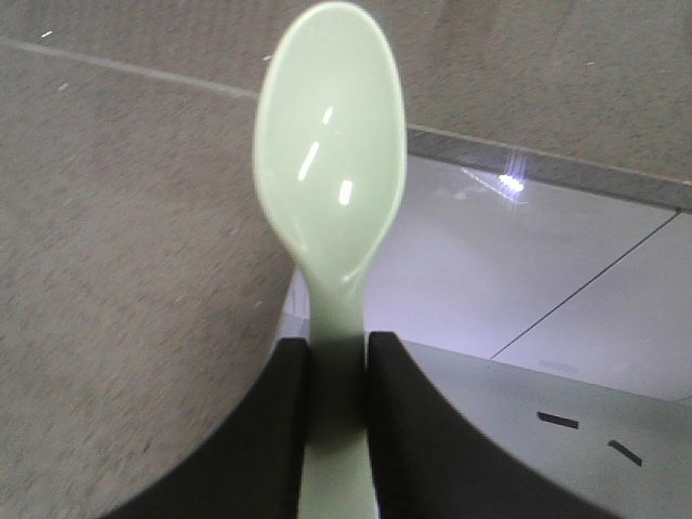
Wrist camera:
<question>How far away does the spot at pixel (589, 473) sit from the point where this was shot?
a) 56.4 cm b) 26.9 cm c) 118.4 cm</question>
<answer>c)</answer>
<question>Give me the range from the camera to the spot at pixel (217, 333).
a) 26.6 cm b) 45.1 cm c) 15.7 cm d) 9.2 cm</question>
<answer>b)</answer>
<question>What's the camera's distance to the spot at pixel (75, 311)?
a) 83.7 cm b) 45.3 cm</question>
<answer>b)</answer>
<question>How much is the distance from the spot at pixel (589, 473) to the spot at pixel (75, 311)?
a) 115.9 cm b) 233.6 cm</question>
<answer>a)</answer>
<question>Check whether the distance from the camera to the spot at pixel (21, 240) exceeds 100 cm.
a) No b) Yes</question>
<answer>a)</answer>
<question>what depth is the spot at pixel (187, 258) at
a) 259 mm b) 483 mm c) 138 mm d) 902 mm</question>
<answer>b)</answer>
